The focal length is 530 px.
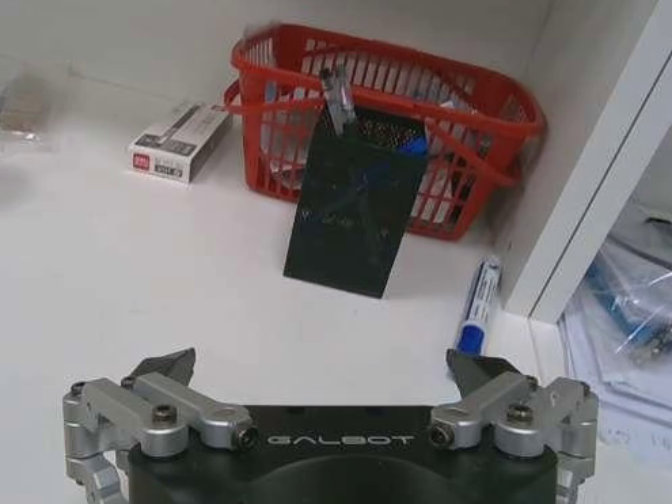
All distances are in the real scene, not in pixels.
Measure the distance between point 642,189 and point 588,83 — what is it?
0.905ft

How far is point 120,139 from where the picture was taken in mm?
494

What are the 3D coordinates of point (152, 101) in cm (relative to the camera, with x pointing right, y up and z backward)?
(-20.9, 17.2, -58.6)

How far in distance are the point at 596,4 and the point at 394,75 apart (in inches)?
8.11

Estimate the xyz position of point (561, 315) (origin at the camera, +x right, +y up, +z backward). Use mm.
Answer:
(163, -46, -397)

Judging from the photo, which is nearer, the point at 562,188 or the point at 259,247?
the point at 562,188

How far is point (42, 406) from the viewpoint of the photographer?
0.812ft

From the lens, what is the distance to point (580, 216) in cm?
34.8

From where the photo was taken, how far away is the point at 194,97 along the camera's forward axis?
599 mm

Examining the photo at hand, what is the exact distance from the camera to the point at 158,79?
594 millimetres

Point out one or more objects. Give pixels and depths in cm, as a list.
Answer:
- red basket (488, 122): 38.1 cm
- blue marker (475, 309): 38.3 cm
- small box (179, 141): 46.3 cm
- upright shelf panel (629, 113): 31.1 cm
- black pen holder (356, 208): 33.6 cm

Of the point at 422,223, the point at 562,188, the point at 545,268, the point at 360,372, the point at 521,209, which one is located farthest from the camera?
the point at 422,223

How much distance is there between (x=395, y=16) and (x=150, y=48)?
0.896 feet

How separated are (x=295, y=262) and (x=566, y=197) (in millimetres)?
180

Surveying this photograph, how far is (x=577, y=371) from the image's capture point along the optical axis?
0.348 metres

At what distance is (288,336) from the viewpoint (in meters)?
0.326

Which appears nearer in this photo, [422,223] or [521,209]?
[521,209]

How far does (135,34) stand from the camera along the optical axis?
571mm
